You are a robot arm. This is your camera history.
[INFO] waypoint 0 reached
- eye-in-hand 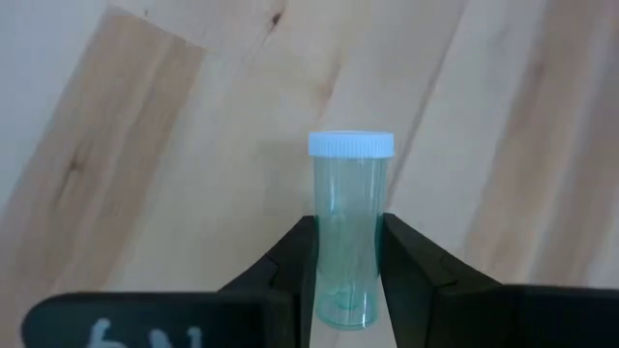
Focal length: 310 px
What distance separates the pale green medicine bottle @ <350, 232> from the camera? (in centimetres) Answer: 9.7
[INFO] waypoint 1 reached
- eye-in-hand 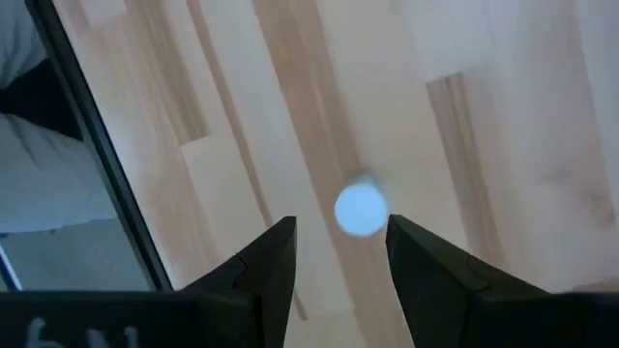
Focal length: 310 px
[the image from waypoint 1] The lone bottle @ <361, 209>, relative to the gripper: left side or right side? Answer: right
